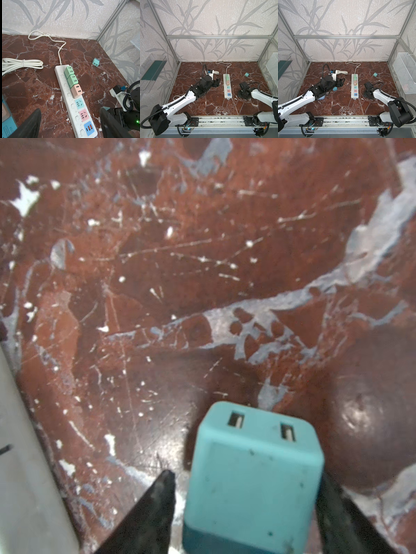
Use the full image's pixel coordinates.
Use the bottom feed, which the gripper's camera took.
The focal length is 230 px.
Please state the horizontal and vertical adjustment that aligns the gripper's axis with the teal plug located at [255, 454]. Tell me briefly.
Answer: You'd go 0.5cm to the right and 2.9cm up.
